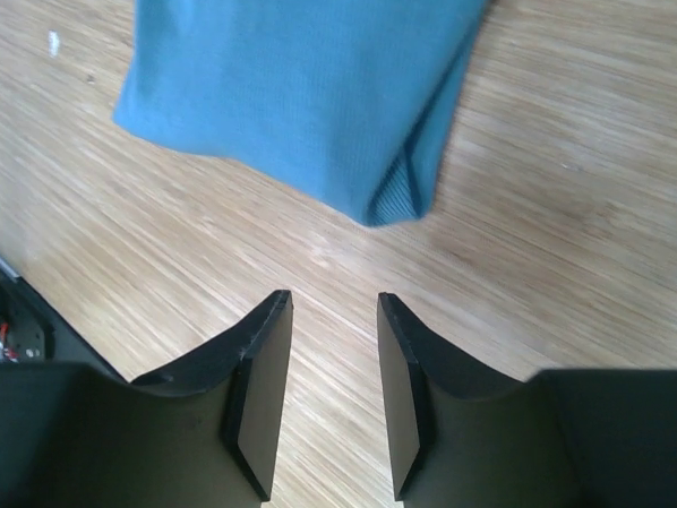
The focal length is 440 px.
[INFO] distance camera to the point at (221, 336): 10.0 cm
[INFO] deeper of the point at (406, 479) and the point at (280, 487): the point at (280, 487)
[INFO] the point at (573, 444) z distance from camera: 3.3 cm
[INFO] lens-to-point at (51, 60) distance: 29.4 cm
[INFO] distance from the point at (512, 220) to the point at (221, 336): 10.5 cm
[INFO] camera-to-point at (512, 220) distance: 15.1 cm
